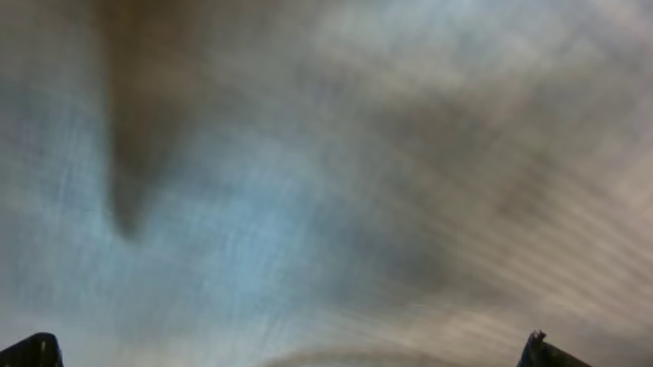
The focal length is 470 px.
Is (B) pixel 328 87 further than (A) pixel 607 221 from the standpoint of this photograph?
No

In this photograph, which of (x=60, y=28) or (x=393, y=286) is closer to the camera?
(x=60, y=28)

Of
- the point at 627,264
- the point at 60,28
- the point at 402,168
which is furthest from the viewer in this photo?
the point at 627,264

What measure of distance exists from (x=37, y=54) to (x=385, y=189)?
0.248ft

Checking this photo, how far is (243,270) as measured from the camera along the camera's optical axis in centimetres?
11.8

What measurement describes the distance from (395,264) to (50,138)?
0.085 metres

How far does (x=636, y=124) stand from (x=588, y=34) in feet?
0.081

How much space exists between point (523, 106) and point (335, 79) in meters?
0.039

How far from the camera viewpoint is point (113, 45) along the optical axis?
86 millimetres

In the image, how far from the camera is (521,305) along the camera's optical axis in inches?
5.16

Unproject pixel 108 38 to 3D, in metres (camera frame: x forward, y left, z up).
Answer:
(0.085, 0.040, 0.027)

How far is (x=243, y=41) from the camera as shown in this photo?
0.286ft

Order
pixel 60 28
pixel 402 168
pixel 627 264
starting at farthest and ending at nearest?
pixel 627 264, pixel 402 168, pixel 60 28

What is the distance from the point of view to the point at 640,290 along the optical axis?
131mm

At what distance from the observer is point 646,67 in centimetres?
9.5

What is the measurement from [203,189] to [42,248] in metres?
0.045

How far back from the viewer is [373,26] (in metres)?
0.087

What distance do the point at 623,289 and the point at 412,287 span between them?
5.7cm

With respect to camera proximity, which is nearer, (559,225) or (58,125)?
(58,125)

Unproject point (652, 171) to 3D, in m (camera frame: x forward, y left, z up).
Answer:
(0.109, -0.072, 0.003)

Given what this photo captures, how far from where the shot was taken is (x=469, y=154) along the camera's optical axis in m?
0.104

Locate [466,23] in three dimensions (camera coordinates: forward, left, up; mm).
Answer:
(88, -25, 29)

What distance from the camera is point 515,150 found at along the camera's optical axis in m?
0.104
